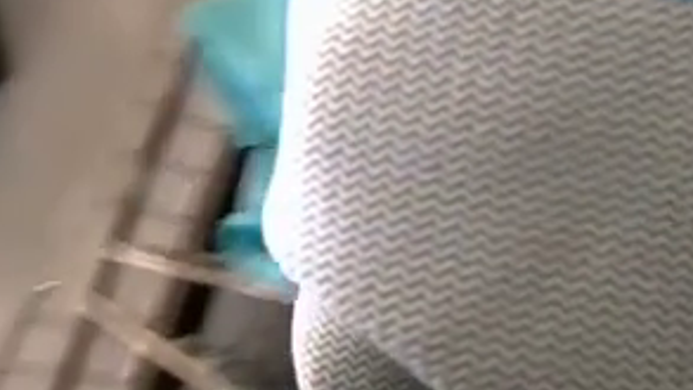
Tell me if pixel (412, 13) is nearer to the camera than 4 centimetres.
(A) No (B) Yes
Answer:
(A)
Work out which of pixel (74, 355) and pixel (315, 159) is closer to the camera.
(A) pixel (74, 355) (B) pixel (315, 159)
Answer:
(B)
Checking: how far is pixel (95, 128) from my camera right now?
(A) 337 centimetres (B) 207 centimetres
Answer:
(B)
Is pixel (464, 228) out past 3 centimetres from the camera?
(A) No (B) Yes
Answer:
(B)
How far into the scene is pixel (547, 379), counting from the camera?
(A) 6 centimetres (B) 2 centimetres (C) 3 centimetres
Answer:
(A)
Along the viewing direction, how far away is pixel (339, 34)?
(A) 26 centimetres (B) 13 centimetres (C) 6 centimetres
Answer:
(C)
